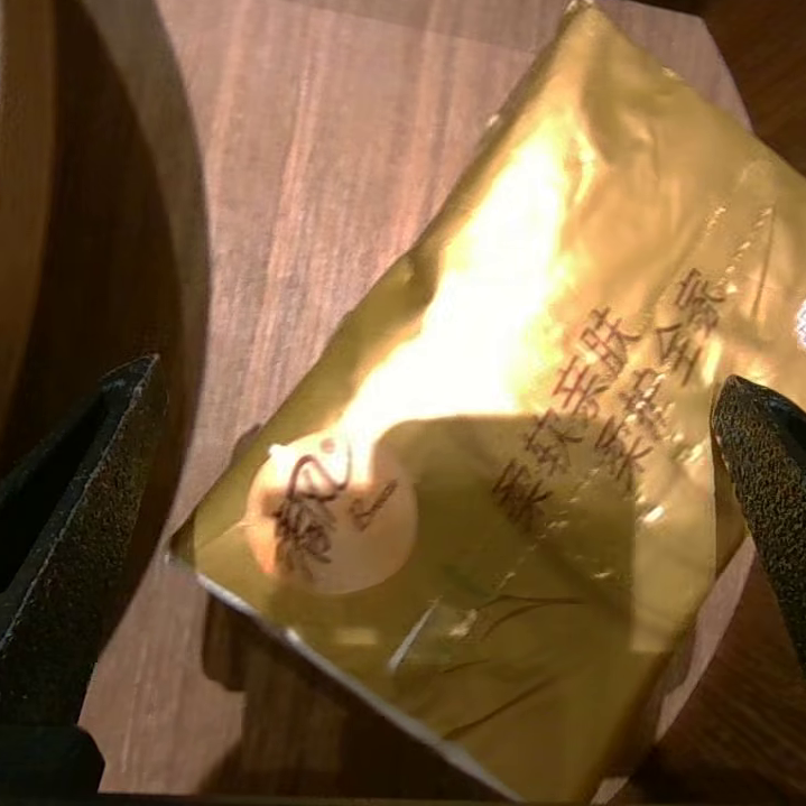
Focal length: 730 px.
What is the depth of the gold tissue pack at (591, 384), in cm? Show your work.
Actual size ≈ 12.8 cm
Opposite edges: (361, 695), (767, 149)
Apparent size = √((767 - 361)² + (695 - 149)²) = 680 px
Distance from the camera = focal length · actual size / apparent size = 730 · 12.8 / 680 = 13.7 cm
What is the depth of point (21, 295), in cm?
10.9
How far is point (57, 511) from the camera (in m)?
0.086
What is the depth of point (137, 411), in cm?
10.8
